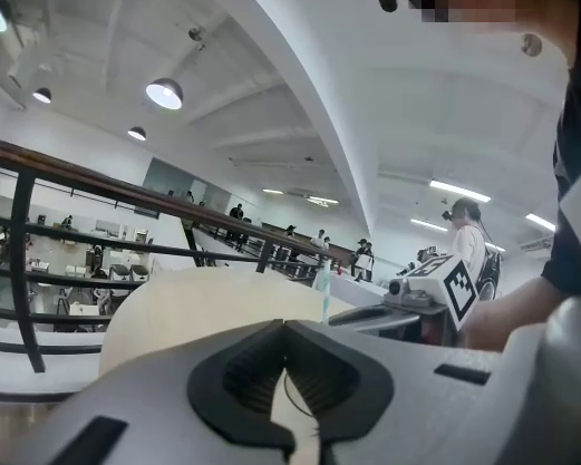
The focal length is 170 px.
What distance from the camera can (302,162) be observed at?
5.597 m

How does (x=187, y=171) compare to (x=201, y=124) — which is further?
(x=187, y=171)

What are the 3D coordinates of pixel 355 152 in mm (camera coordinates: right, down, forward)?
(947, -1183, 2282)

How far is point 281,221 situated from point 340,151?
5.416 meters

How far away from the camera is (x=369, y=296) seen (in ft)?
5.331

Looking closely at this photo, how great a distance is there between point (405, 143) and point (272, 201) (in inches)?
217.26

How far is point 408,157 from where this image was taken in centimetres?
342.0

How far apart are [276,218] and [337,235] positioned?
2707 millimetres

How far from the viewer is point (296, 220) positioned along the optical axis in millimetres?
7067

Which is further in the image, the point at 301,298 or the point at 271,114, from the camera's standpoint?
the point at 271,114

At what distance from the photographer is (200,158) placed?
19.375 feet

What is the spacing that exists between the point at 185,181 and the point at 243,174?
256.7 centimetres

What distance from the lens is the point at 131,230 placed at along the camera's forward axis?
466.6 cm

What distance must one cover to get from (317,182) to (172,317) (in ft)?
21.581

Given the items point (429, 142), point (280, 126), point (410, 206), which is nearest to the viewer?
point (429, 142)

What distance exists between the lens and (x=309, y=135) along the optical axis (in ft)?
13.453

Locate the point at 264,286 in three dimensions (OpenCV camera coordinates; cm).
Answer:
(-11.5, 24.2, 73.1)

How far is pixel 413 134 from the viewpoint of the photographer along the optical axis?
8.903ft

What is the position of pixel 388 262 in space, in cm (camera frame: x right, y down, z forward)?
(381.1, 113.6, 597.6)

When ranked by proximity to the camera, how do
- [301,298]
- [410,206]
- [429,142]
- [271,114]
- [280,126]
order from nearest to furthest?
[301,298] → [429,142] → [271,114] → [280,126] → [410,206]

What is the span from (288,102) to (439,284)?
413.9 cm

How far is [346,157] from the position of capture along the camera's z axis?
2.020m

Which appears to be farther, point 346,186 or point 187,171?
point 187,171
